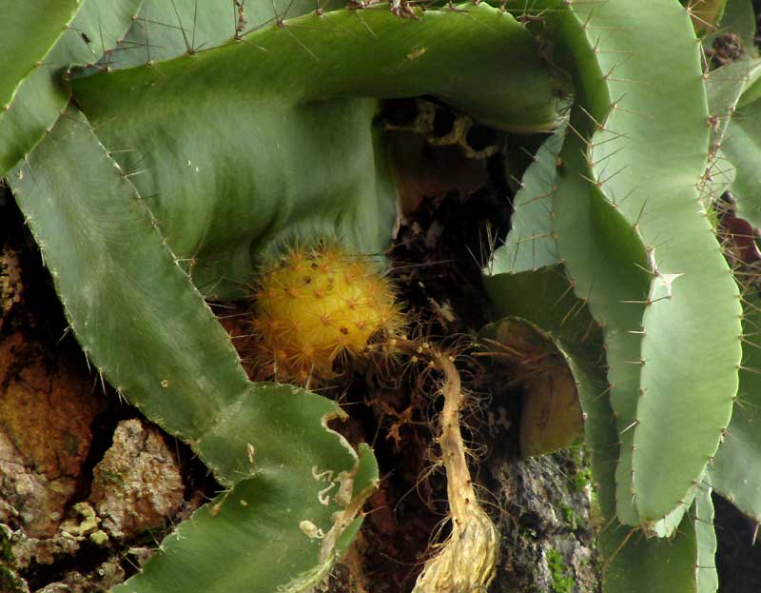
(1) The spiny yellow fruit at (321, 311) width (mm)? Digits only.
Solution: 58
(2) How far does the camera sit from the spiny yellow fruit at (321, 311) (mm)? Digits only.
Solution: 555
